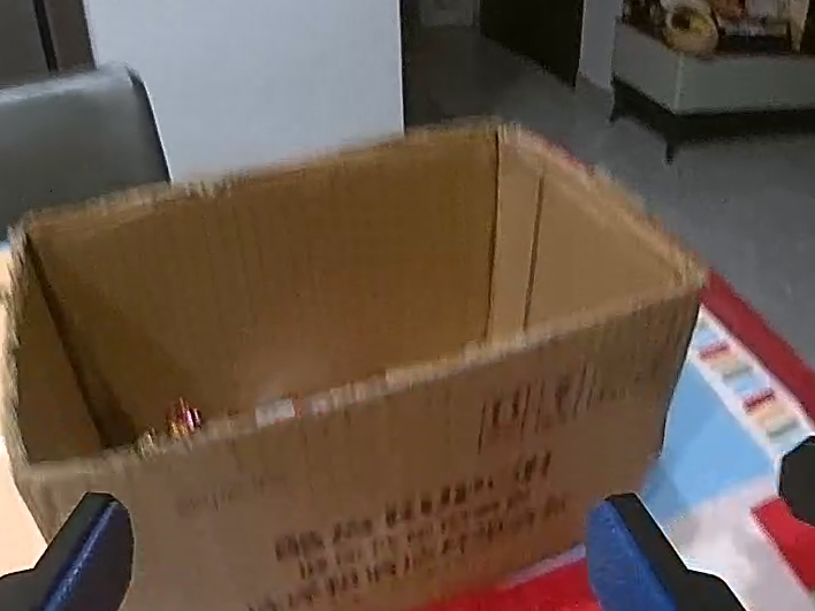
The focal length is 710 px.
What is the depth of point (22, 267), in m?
0.254
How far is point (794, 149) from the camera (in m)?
2.279
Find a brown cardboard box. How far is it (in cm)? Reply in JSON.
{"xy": [492, 268], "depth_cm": 37.9}
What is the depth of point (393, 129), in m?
1.458
